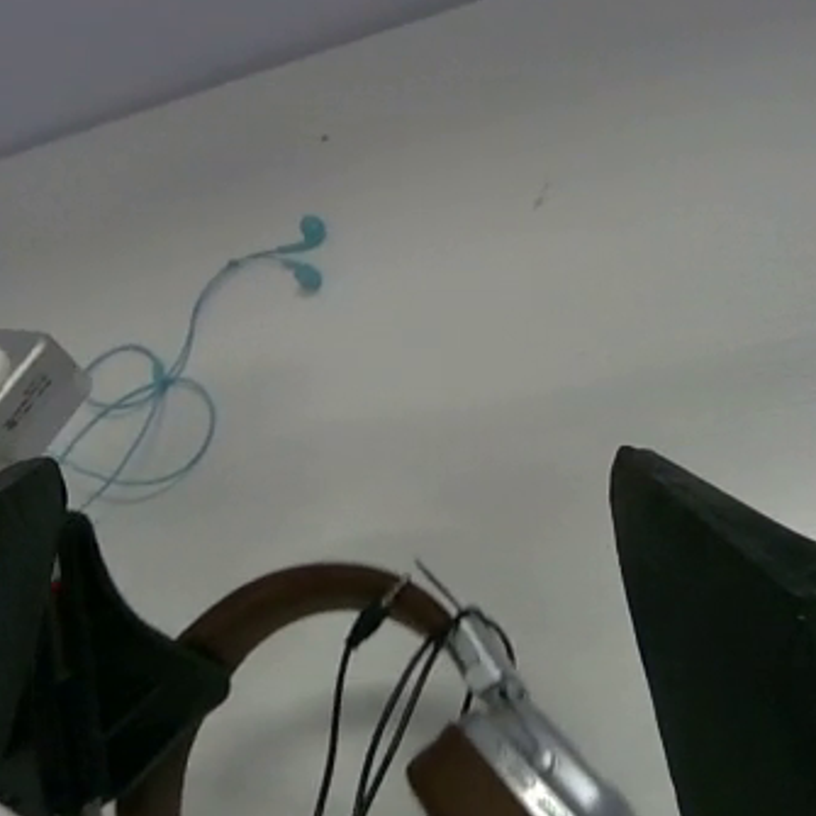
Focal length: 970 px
> Distance from the jaw tips to the brown headband along the approach axis, in m? Answer in a sentence.
Along the tool axis, the brown headband sits beyond the tool tip by 0.083 metres.
> Looking at this frame, should the TCP go left to align with the brown headband?
yes
